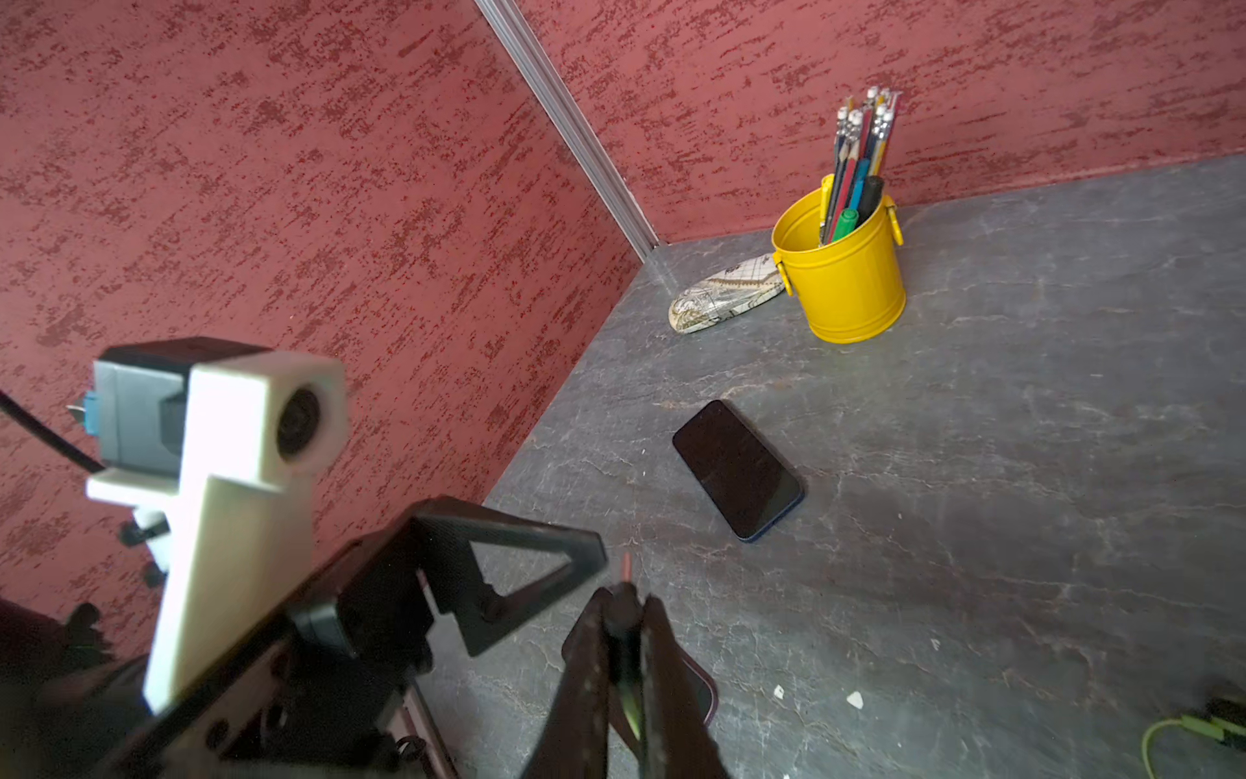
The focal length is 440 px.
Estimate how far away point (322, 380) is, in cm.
12.5
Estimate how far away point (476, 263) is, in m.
0.654
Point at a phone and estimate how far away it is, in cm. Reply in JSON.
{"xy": [755, 491], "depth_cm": 39.6}
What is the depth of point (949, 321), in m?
0.394
